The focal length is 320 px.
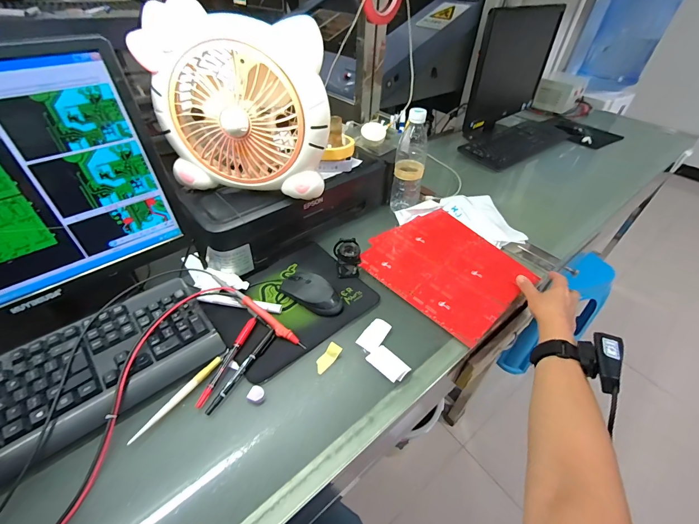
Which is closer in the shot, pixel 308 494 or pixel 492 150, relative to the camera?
pixel 308 494

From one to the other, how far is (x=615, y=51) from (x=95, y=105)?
6.140ft

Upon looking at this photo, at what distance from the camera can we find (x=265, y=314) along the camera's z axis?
0.49 metres

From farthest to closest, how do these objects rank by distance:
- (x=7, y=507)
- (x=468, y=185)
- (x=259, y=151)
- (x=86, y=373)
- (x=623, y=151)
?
(x=623, y=151), (x=468, y=185), (x=259, y=151), (x=86, y=373), (x=7, y=507)

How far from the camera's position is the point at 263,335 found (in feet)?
1.58

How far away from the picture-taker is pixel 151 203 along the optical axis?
473 mm

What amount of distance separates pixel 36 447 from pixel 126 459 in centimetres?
9.3

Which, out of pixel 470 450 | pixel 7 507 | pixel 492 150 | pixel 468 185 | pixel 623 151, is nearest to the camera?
pixel 7 507

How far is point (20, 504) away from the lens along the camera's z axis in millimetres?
330

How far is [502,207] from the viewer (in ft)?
5.76

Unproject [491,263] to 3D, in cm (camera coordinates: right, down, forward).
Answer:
(27.0, 0.3, 60.8)

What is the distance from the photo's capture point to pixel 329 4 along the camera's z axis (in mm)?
1771

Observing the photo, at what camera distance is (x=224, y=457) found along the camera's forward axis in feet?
1.27

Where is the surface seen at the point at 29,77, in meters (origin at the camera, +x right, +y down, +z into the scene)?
(-0.342, -0.198, 0.342)

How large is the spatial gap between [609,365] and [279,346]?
1.369 feet

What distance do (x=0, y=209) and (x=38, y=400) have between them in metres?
0.23

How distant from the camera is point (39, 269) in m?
0.41

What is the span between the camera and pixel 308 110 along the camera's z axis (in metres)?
0.45

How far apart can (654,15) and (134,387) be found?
2.03 meters

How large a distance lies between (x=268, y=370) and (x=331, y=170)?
377mm

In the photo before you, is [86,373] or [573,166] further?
[573,166]

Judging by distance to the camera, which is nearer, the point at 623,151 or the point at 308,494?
the point at 308,494

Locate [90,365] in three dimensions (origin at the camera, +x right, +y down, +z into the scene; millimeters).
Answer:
(-330, 132, 407)
